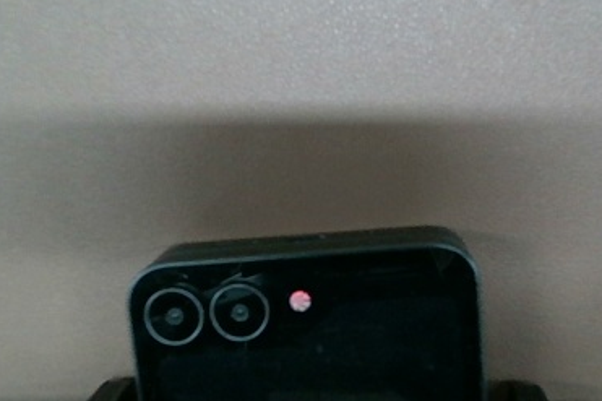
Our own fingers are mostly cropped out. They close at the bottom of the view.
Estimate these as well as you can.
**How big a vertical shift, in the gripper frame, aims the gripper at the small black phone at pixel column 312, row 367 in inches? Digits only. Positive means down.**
-0.9

